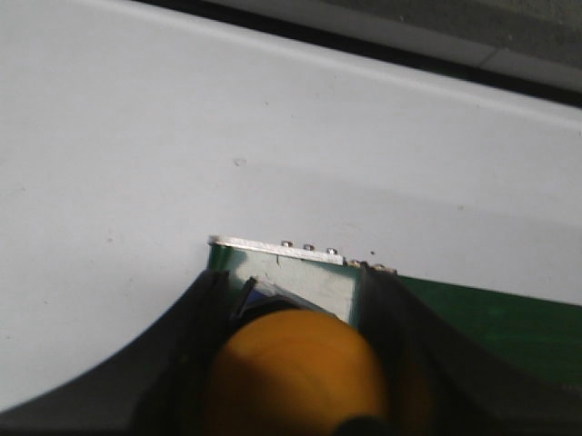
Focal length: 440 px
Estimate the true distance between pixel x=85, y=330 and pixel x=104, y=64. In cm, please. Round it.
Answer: About 20 cm.
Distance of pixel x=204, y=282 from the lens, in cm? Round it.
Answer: About 11 cm.
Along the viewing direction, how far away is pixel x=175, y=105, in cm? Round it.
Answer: About 35 cm.
